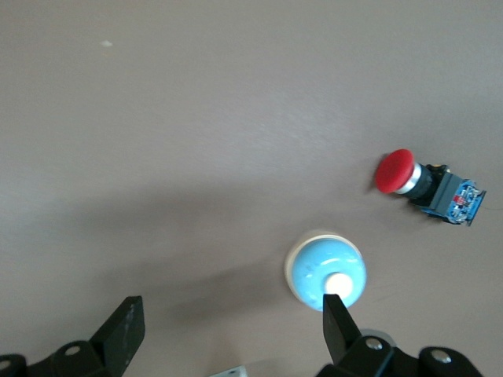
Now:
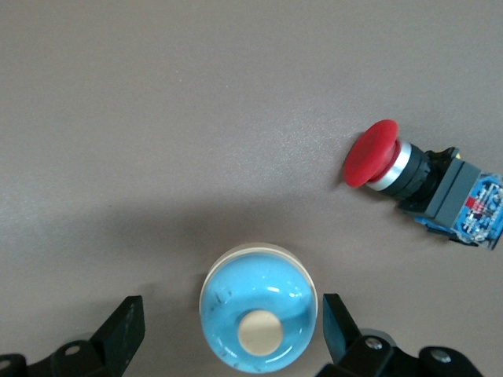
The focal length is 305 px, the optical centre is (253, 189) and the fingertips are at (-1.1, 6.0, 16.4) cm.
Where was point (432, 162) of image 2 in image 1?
[432, 173]
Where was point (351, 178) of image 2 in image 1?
[382, 187]
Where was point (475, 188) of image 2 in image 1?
[459, 190]
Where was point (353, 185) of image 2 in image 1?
[384, 192]
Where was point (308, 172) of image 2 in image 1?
[350, 182]
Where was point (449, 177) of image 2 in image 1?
[443, 184]
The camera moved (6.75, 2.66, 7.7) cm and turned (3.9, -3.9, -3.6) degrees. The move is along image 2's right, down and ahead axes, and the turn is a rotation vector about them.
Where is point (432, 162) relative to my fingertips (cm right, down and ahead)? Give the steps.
Match in image 1: (432, 173)
Lens distortion: small
Without the rotation = (432, 173) rotated by (-3.9, 3.9, 3.6) degrees = (461, 206)
Parallax in y = 206 - 162 = 44 px
Pixels from centre = 206 - 189 = 17 px
Depth = (focal length * move down - pixels from centre * move ahead) / parallax = (305 * 2.66 - 17 * 7.7) / 44 = (811.3 - 130.9) / 44 = 680.4 / 44 = 15.5 cm
Right of the camera = (x - centre x) * depth / focal length = (432 - 253) * 15.5 / 305 = 9.1 cm
Down from the camera = (y - centre y) * depth / focal length = (162 - 189) * 15.5 / 305 = -1.4 cm
From the fingertips = (right, down, depth) - fingertips = (9.1, -1.4, 15.5) - (-1.1, 6.0, 16.4) = (10.2, -7.4, -0.9) cm
If I closed now, would that point be between the fingertips? no
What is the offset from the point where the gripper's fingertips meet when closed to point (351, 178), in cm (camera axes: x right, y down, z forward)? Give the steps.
Match in image 1: (382, 187)
Lens distortion: small
Without the rotation = (382, 187) rotated by (-3.9, 3.9, 3.6) degrees = (407, 217)
Parallax in x = 407 - 351 = 56 px
Pixels from centre = 407 - 253 = 154 px
Depth = (focal length * move right - pixels from centre * move ahead) / parallax = (305 * 6.75 - 154 * 7.7) / 56 = (2058.75 - 1185.8) / 56 = 872.95 / 56 = 15.6 cm
Right of the camera = (x - centre x) * depth / focal length = (351 - 253) * 15.6 / 305 = 5.0 cm
Down from the camera = (y - centre y) * depth / focal length = (178 - 189) * 15.6 / 305 = -0.6 cm
From the fingertips = (right, down, depth) - fingertips = (5.0, -0.6, 15.6) - (-1.1, 6.0, 16.4) = (6.1, -6.6, -0.8) cm
If I closed now, would that point be between the fingertips? no
